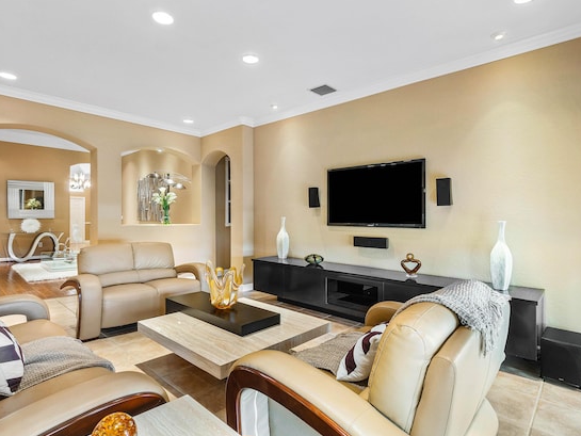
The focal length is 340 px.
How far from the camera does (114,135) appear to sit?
5.05 metres

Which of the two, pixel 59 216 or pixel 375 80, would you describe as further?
pixel 59 216

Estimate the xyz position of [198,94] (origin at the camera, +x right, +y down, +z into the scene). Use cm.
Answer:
(-117, -157, 427)

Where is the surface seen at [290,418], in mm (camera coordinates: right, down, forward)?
(-1, 809, 1352)

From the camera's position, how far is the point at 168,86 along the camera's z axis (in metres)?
4.03

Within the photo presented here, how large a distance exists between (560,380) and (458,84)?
270 cm

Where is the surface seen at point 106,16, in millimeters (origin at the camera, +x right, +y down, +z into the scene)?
(-1439, -1570, 2612)

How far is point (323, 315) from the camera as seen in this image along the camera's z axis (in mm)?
4147

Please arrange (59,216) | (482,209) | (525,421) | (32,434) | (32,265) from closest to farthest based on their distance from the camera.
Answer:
(32,434) → (525,421) → (482,209) → (32,265) → (59,216)

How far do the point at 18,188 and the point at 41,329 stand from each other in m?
8.30

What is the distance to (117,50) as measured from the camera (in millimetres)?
3141

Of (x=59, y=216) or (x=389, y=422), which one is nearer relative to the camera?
(x=389, y=422)

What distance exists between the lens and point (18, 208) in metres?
8.39

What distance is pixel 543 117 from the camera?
2.93 metres

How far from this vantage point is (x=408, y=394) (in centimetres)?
110

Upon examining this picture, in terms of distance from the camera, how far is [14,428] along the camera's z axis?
1.00 metres

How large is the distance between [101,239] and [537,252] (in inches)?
211

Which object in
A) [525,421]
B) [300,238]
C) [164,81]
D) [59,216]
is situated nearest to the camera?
[525,421]

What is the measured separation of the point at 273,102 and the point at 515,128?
284cm

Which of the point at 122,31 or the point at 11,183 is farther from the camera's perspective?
the point at 11,183

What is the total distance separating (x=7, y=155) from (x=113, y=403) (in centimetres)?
985

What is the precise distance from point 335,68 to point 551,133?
2062mm

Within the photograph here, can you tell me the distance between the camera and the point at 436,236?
356 centimetres
